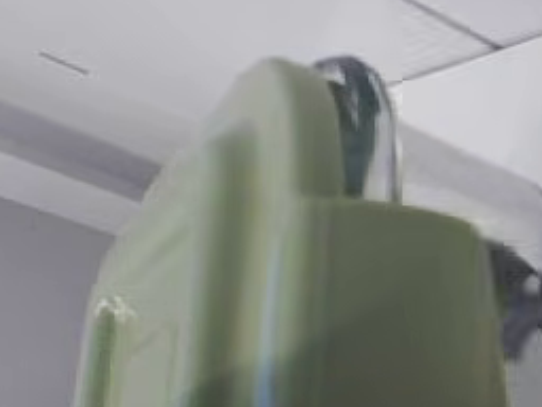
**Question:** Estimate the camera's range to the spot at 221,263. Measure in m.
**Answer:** Somewhere near 0.125 meters.

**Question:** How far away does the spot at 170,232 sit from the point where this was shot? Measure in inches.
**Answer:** The spot at 170,232 sits about 6.1 inches away.

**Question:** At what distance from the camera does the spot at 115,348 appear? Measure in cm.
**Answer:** It's roughly 17.8 centimeters from the lens.

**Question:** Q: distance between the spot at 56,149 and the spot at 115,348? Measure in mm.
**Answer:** Roughly 1019 millimeters in a straight line.

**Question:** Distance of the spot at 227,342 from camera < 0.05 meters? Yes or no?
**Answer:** No.

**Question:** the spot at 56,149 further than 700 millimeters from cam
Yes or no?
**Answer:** Yes.

